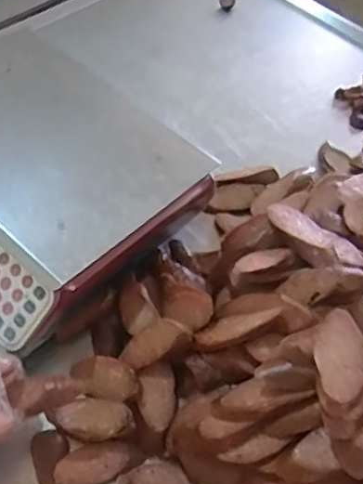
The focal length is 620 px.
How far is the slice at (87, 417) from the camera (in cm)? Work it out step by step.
Endpoints: (50, 418), (133, 418)
Actual span ≈ 8.5 cm
Apparent span = 133 - 50 = 83 px
Distance from the camera = focal length * actual span / apparent span = 620 * 8.5 / 83 = 63.5 cm
